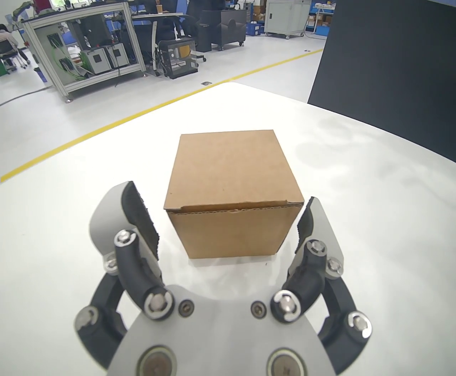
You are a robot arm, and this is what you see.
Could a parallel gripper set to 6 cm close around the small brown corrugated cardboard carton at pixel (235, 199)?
No.
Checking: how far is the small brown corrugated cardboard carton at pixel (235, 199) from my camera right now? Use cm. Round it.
10 cm.
